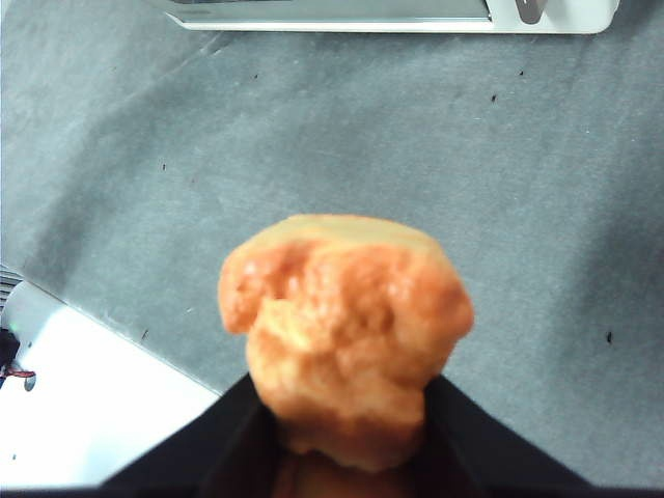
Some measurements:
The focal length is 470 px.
The distance between the lens and point x=259, y=478 is nine centimetres.
Along the optical axis, point x=139, y=90 is offset behind point x=480, y=459 by forty-three centimetres.
In this photo, of point x=383, y=146 and point x=414, y=274, the more distant one is point x=383, y=146.
Between point x=383, y=146 and point x=626, y=298, the distance is eighteen centimetres.
